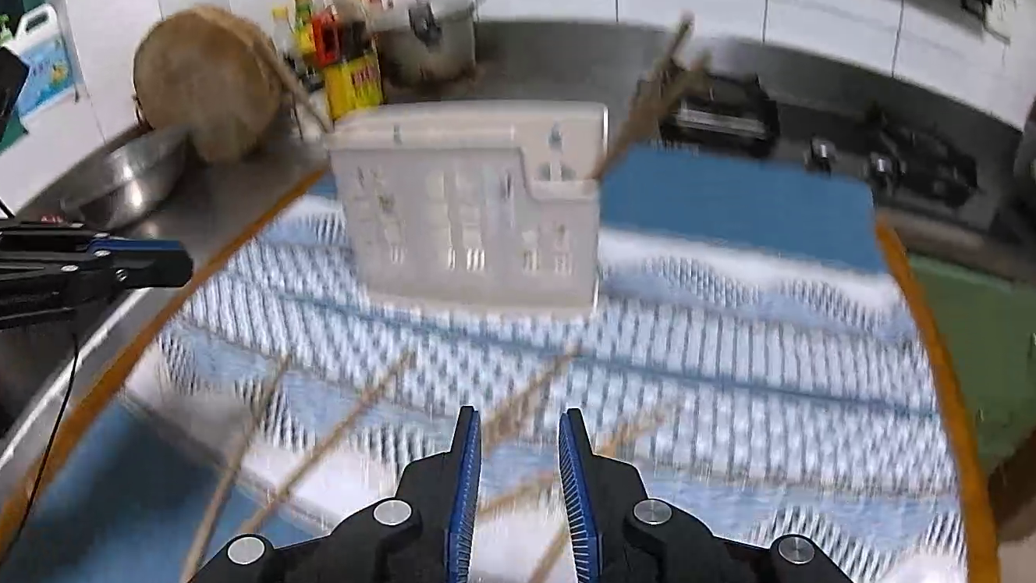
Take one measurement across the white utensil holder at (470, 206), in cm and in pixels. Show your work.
True span ≈ 15.6 cm
Edges: (461, 309), (467, 102)
Apparent span = sqrt((467 - 461)^2 + (309 - 102)^2) = 207 px
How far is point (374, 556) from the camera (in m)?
0.07
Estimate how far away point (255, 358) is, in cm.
35.3
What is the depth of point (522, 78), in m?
0.95
